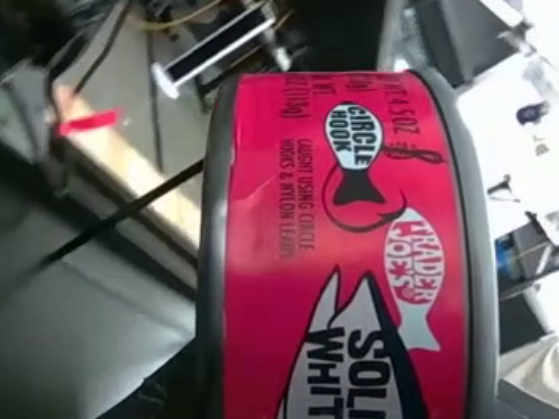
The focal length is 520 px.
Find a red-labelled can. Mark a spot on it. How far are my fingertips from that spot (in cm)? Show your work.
Where the fingertips would meet: pixel (317, 339), depth ≈ 10.9 cm
Red-labelled can: pixel (349, 327), depth ≈ 5.8 cm
Ahead = object depth - fingertip depth = 5.8 - 10.9 = -5.1 cm
Right of the fingertips ≈ -0.1 cm
Down from the fingertips ≈ -1.0 cm
Total distance = √(ahead² + right² + down²) = √((-5.1)² + (-0.1)² + (-1.0)²) = 5.2 cm
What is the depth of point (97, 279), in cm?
43.8
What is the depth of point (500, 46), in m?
4.051
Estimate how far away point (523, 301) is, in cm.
473.6
